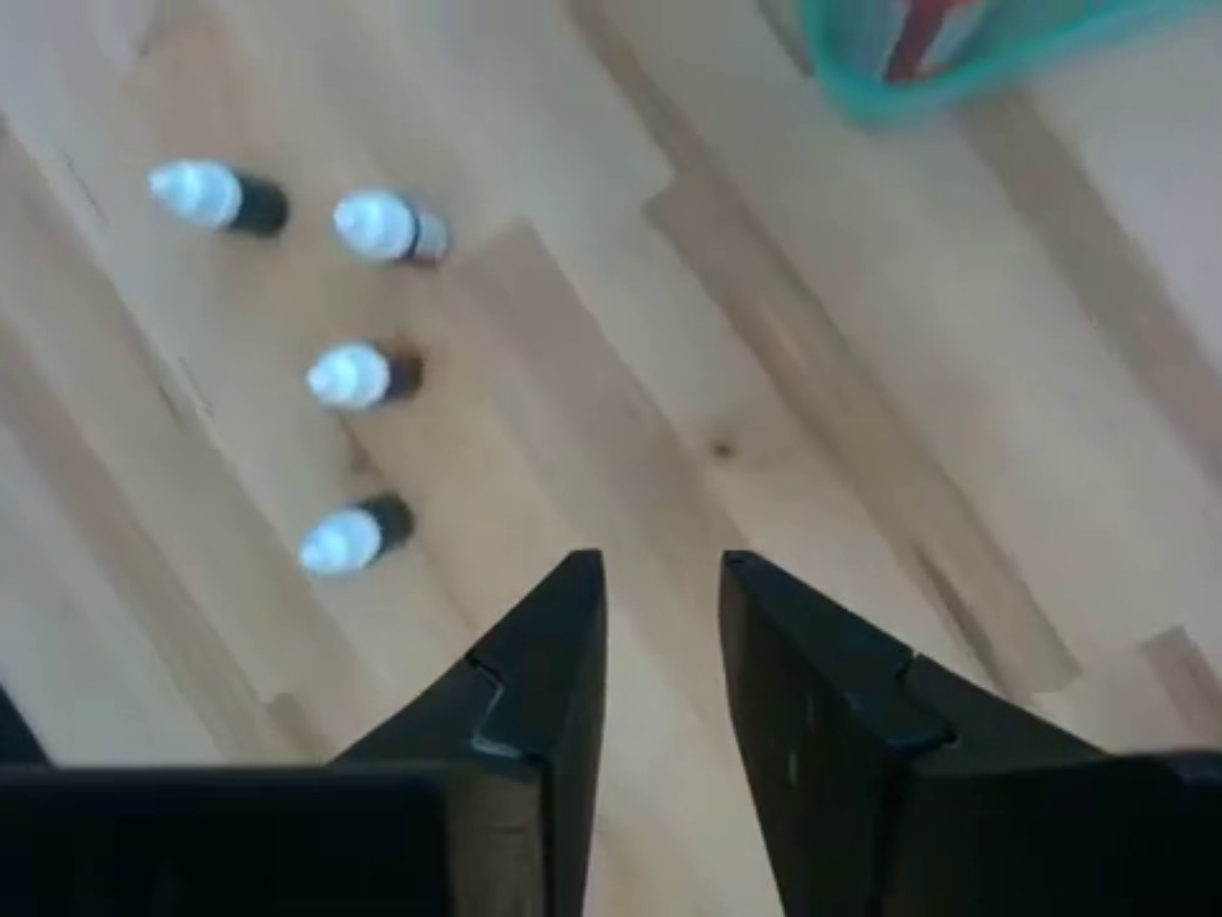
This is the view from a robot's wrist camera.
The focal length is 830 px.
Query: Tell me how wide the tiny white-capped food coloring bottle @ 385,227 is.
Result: About 1.8 centimetres across.
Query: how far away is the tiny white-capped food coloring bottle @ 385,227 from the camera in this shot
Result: About 22.4 centimetres from the camera.
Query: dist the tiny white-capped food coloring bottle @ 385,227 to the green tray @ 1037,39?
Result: 15.9 centimetres or so.
